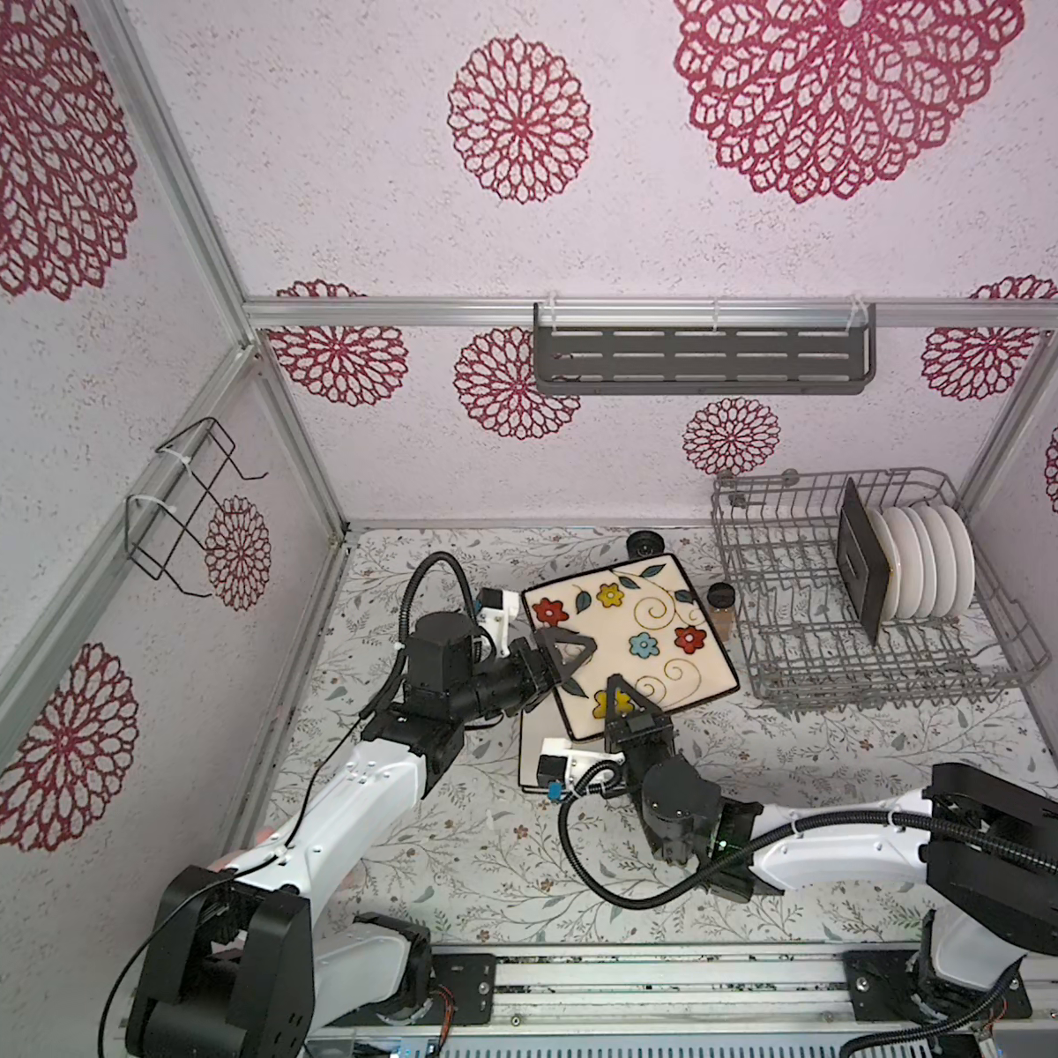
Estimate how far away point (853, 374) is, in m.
0.953
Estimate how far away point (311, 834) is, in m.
0.483
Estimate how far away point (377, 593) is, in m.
1.138
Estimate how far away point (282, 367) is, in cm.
102.3
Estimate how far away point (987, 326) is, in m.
0.991
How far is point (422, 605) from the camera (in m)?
1.117
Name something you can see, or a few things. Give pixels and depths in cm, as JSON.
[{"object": "aluminium front rail", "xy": [448, 990], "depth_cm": 74.6}, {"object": "salt grinder black lid", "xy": [640, 541], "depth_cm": 104.5}, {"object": "small amber spice jar", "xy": [721, 595], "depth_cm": 100.1}, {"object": "grey wire dish rack", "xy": [802, 642], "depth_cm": 106.2}]
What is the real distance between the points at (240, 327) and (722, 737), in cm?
91.1
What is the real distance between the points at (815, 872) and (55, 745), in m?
0.740
